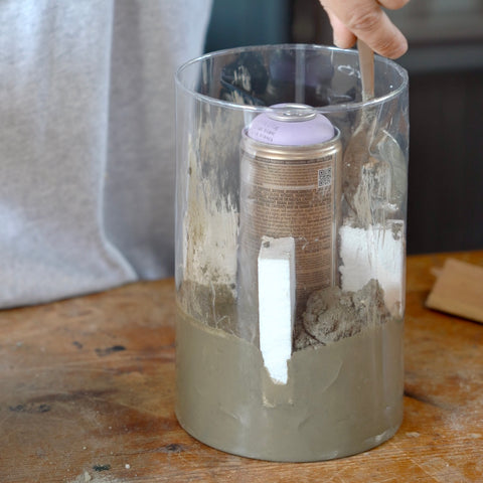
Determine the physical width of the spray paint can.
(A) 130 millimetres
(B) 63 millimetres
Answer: (B) 63 millimetres
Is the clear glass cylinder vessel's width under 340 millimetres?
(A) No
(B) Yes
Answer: (B) Yes
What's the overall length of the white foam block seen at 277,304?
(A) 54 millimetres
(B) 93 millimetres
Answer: (B) 93 millimetres
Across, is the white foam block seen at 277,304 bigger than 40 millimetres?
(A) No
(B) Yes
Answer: (A) No
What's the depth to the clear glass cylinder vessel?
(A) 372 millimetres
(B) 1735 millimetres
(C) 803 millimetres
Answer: (C) 803 millimetres
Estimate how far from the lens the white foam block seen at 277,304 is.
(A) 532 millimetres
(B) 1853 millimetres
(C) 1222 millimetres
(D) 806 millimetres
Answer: (D) 806 millimetres
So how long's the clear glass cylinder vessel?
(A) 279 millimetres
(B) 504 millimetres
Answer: (A) 279 millimetres
